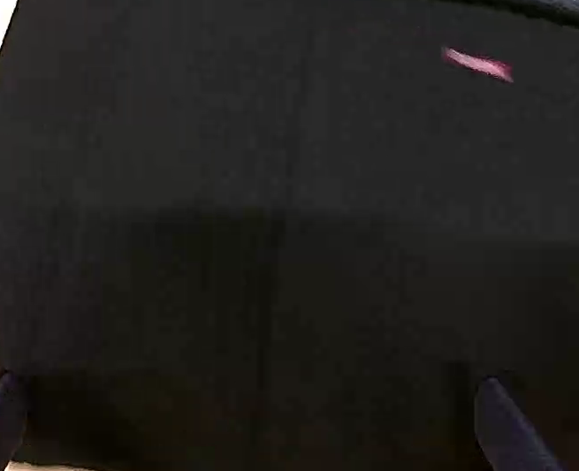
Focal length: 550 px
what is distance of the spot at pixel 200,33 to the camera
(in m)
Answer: 0.166 meters.
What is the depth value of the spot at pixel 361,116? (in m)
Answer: 0.155 meters.
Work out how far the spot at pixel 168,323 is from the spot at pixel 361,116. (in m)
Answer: 0.079 meters.
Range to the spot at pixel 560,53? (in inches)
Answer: 6.4 inches.
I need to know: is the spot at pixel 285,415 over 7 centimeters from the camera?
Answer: Yes.
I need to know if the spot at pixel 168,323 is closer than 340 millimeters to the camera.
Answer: Yes.
